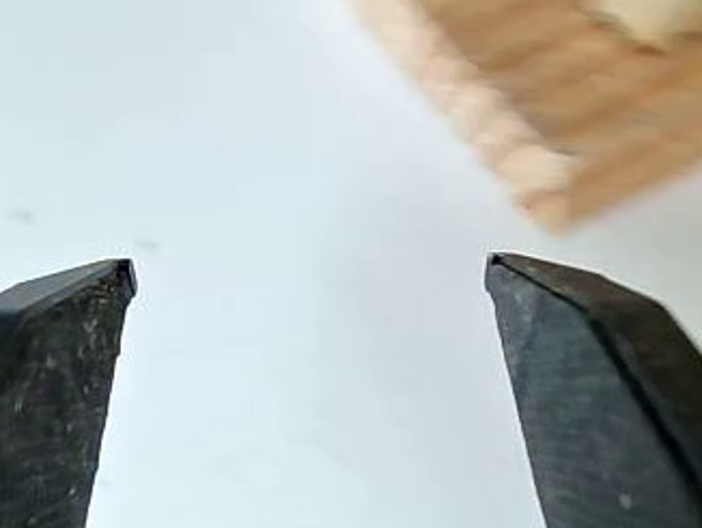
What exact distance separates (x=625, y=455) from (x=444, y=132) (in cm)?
12.2

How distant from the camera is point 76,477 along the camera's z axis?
8.0 centimetres

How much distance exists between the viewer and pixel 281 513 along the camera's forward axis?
0.386 feet

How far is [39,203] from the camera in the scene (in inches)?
6.36

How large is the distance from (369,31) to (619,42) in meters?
0.069

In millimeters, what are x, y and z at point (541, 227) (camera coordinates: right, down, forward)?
(45, -9, 159)

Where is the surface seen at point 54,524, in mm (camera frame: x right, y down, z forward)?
(-34, 30, 74)

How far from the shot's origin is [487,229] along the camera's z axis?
0.158 meters

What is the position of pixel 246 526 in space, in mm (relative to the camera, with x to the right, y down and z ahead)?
(-19, 46, 116)

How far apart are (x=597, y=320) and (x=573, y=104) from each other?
100 millimetres

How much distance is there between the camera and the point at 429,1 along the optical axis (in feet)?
0.592

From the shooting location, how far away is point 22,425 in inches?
2.58

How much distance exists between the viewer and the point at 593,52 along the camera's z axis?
168mm

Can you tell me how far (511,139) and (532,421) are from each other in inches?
3.47

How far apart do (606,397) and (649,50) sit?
0.128 meters

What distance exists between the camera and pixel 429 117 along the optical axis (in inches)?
7.05

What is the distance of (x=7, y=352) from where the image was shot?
6.3 centimetres
